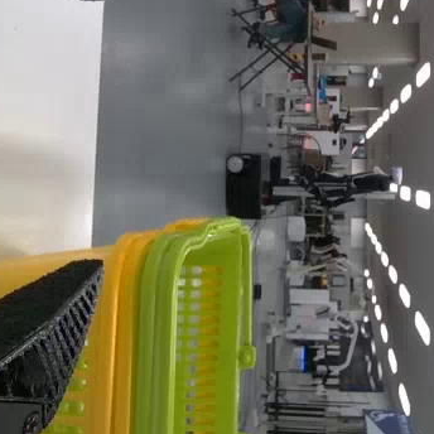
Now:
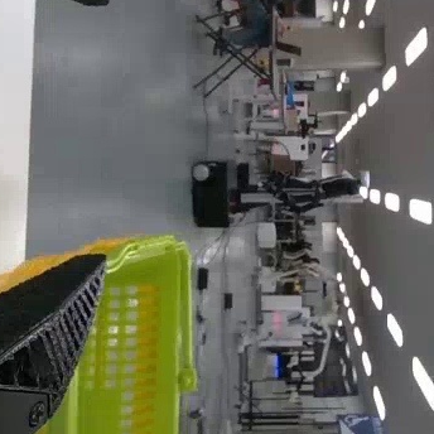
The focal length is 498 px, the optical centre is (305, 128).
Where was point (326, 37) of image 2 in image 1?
[359, 32]
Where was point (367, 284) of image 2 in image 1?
[395, 281]
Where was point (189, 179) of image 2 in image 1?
[223, 171]
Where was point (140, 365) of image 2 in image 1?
[203, 341]
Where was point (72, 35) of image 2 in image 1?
[117, 28]
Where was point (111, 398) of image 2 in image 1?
[177, 371]
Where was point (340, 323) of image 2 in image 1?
[366, 319]
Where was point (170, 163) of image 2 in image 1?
[206, 154]
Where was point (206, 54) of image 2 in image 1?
[241, 48]
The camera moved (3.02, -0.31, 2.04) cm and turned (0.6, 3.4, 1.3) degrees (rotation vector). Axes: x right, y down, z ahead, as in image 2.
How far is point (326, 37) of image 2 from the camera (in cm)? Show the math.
In image 1: (359, 32)
Lens distortion: small
Corrected for the turn = (359, 32) rotated by (-0.6, -3.4, -1.3) degrees = (327, 37)
Parallax in x = 327 − 326 = 1 px, too small to triangulate
Depth by eye ≈ 863.5 cm
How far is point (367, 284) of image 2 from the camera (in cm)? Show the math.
In image 1: (395, 281)
Lens distortion: small
Corrected for the turn = (395, 281) rotated by (-0.6, -3.4, -1.3) degrees = (368, 284)
Parallax in x = 368 − 367 = 1 px, too small to triangulate
Depth by eye ≈ 908.7 cm
